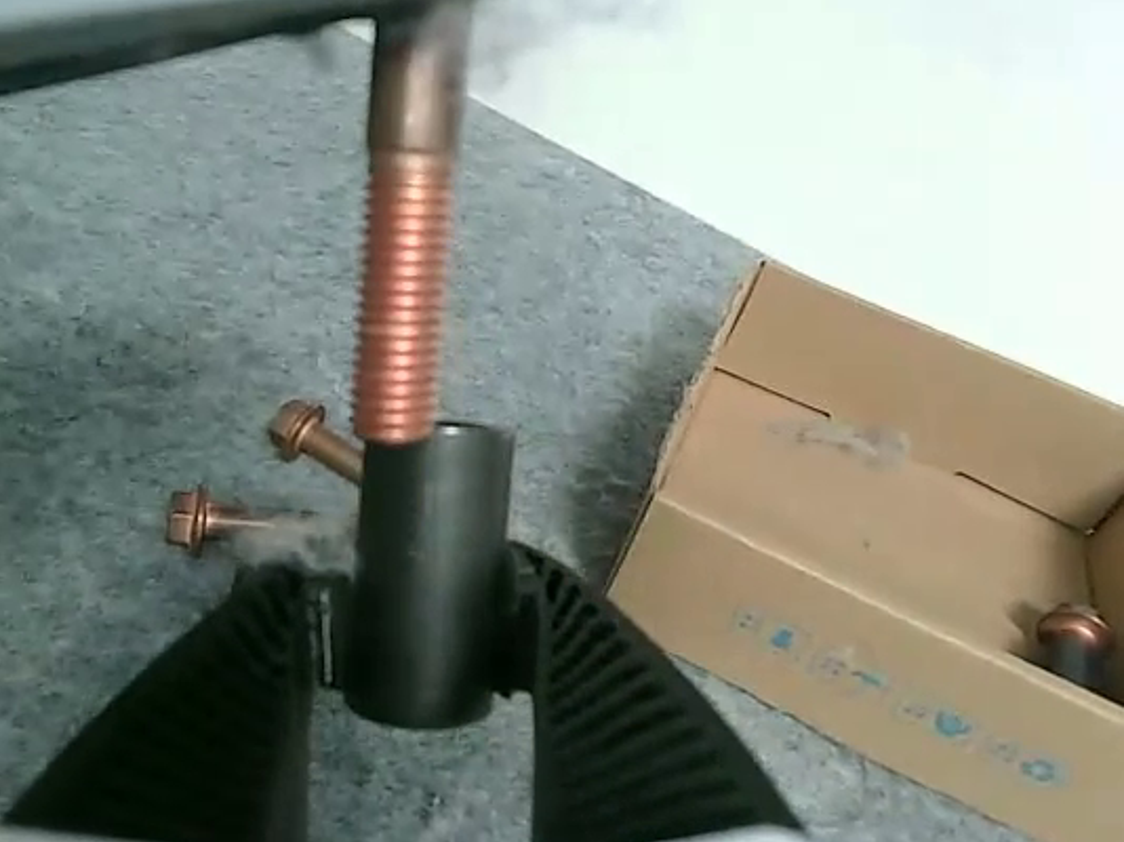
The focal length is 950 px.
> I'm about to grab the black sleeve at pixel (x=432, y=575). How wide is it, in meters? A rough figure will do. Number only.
0.02
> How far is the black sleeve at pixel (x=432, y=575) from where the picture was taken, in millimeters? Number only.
106
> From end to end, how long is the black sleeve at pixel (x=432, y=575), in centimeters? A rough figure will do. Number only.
3
